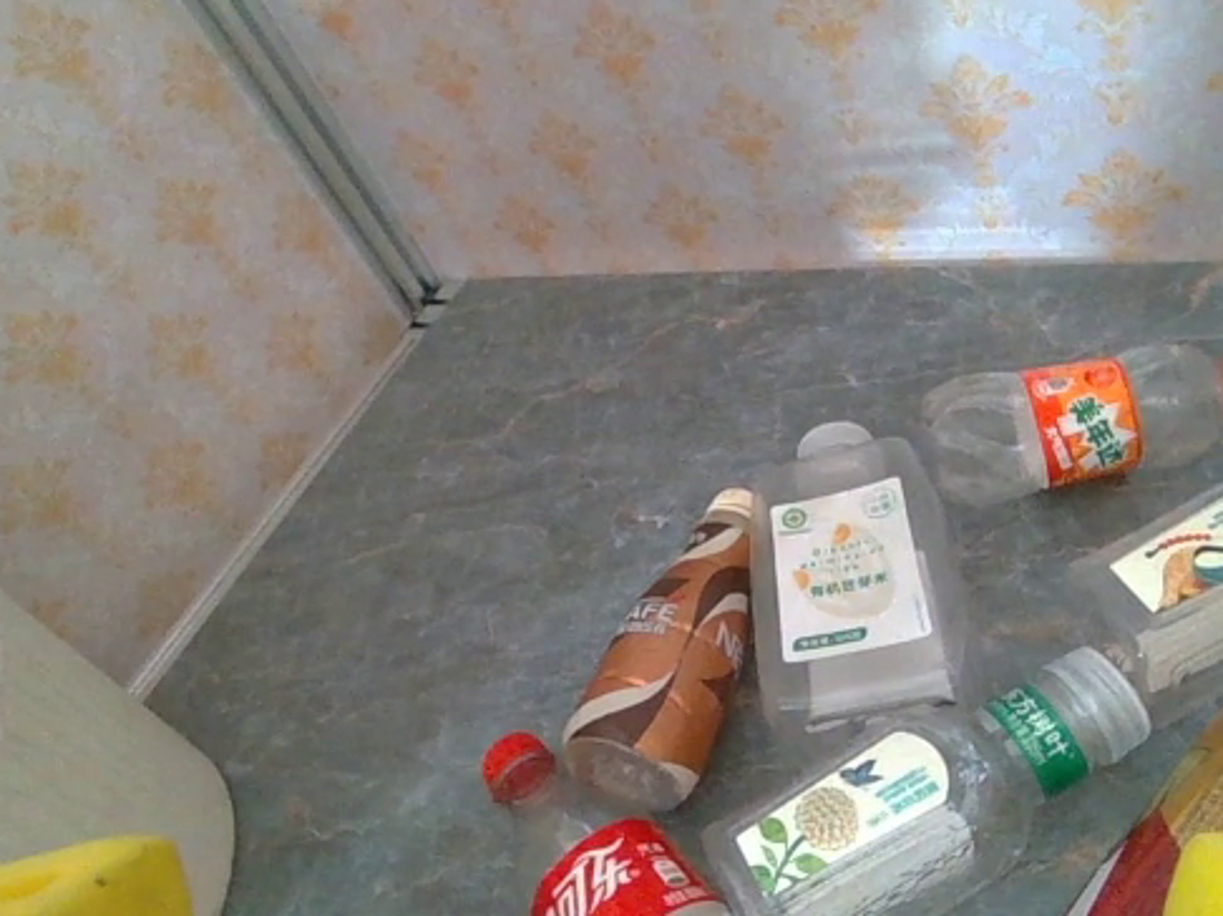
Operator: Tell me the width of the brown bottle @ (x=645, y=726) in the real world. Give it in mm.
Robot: About 53 mm.
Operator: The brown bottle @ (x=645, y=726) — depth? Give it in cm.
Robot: 39.2 cm, roughly.
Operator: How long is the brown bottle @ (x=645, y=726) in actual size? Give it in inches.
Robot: Roughly 5.5 in at its longest.
